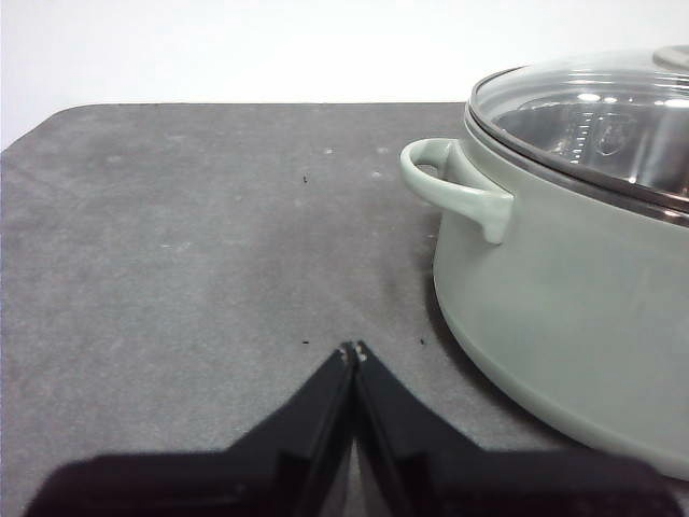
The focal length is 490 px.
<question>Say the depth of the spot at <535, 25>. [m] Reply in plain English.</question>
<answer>The spot at <535, 25> sits 0.702 meters from the camera.</answer>
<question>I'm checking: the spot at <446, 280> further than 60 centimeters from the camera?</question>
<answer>Nope.</answer>
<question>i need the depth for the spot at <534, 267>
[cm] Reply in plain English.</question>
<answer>The spot at <534, 267> appears at a camera distance of 20.8 centimeters.</answer>
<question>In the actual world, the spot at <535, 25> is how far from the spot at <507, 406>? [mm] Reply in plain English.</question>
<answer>Taking depth into account, the spot at <535, 25> and the spot at <507, 406> are 628 millimeters apart.</answer>
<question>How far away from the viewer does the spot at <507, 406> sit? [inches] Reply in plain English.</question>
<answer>From where the picture was taken, the spot at <507, 406> is about 10.4 inches away.</answer>
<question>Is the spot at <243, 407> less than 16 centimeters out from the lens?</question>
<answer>Nope.</answer>
